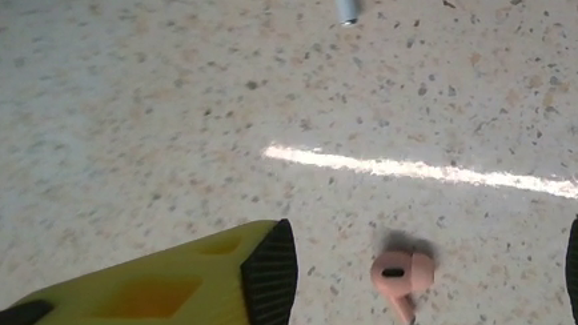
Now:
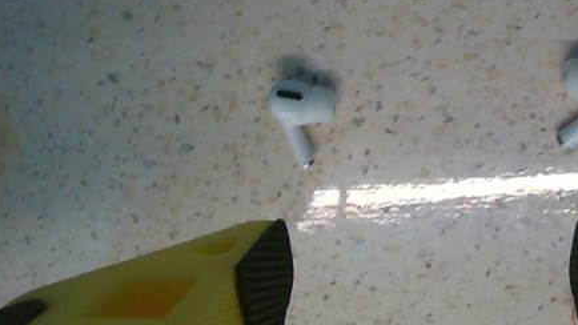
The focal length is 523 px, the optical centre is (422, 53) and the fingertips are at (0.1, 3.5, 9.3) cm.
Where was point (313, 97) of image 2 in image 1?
out of view
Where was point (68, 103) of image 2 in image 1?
out of view
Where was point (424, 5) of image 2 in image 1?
out of view
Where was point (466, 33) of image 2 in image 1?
out of view
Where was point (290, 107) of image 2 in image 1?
out of view
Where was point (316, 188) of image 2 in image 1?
[350, 55]
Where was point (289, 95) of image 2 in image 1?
out of view
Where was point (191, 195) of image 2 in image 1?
[209, 41]
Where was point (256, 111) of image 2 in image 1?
out of view
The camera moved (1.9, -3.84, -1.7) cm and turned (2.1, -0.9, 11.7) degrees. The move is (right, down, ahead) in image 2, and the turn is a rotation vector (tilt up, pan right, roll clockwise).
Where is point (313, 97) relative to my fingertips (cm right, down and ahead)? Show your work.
In image 1: out of view, so can't triangulate
Estimated depth ≈ 17.3 cm
Right of the camera = (x - centre x) × depth / focal length = (313 - 422) × 17.3 / 523 = -3.6 cm
Down from the camera = (y - centre y) × depth / focal length = (97 - 53) × 17.3 / 523 = 1.5 cm
Offset = (right, down, depth) - fingertips = (-3.6, 1.5, 17.3) - (0.1, 3.5, 9.3) = (-3.7, -2.0, 8.0) cm
Between the fingers? no
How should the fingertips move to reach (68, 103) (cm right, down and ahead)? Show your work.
In image 1: out of view, so can't triangulate
Estimated depth ≈ 20.4 cm
Right of the camera ≈ -14.0 cm
Down from the camera ≈ 2.0 cm
Offset = (right, down, depth) - fingertips = (-14.0, 2.0, 20.4) - (0.1, 3.5, 9.3) = (-14.1, -1.5, 11.1) cm
Between the fingers? no
